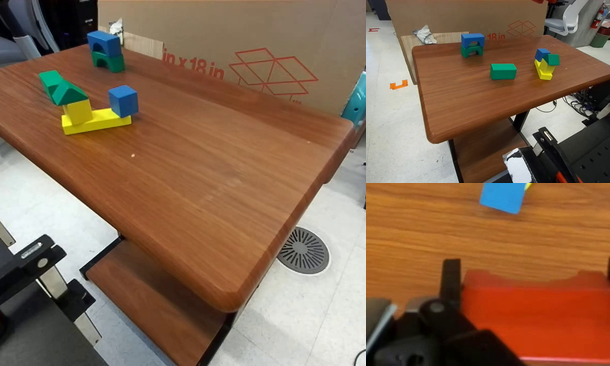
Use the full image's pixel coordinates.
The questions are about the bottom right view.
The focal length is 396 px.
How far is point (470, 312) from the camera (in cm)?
15.3
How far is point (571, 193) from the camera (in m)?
0.325
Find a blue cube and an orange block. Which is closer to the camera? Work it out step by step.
Blue cube: pixel (503, 188), depth ~ 28.4 cm
Orange block: pixel (541, 323), depth ~ 15.3 cm
Compare the depths: 15.3 < 28.4
Closer to the camera: orange block
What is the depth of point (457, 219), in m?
0.339
